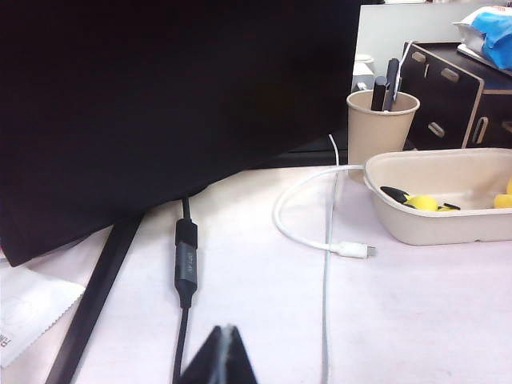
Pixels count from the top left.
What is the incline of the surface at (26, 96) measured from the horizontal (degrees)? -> 87
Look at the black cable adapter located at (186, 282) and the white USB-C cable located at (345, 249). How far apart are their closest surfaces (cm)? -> 8
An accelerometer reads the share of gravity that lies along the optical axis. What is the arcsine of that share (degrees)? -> 33
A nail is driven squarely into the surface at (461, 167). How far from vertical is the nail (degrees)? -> 78
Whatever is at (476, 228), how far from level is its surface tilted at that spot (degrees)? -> 73
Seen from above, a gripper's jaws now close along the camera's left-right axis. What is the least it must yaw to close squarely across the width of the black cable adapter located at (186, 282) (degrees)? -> 6
